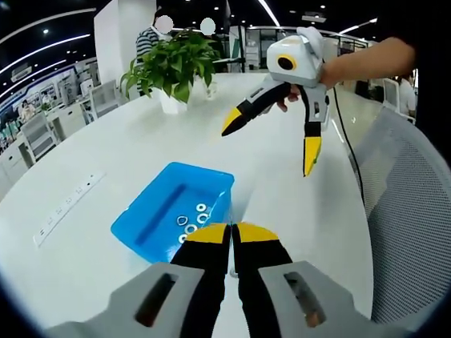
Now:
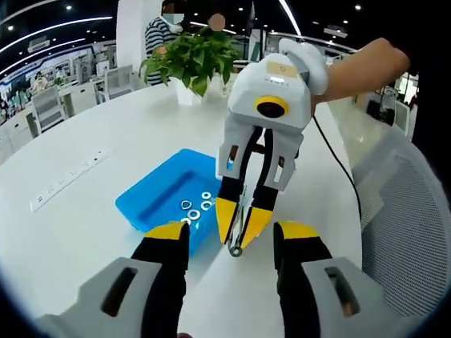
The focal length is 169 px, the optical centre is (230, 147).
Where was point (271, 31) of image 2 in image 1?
[250, 26]
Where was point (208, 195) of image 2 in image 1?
[203, 206]
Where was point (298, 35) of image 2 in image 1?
[277, 26]
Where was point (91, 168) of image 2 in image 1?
[86, 194]
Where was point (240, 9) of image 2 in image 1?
[216, 8]
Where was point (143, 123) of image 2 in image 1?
[131, 139]
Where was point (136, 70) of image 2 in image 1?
[118, 85]
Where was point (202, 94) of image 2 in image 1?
[185, 100]
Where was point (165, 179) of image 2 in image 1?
[157, 196]
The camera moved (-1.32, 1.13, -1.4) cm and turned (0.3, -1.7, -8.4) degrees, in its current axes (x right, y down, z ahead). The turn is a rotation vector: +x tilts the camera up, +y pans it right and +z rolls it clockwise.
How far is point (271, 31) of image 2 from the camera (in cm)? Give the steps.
Match in image 1: (250, 26)
Lens distortion: too large to triangulate
Estimated depth ≈ 510.6 cm
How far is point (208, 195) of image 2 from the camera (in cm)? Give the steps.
Match in image 1: (203, 206)
Lens distortion: small
With the camera's turn undone = (203, 206) rotated by (-0.3, 1.7, 8.4) degrees = (200, 202)
Disparity in x = 200 - 208 = -8 px, too small to triangulate
Estimated depth ≈ 27.8 cm
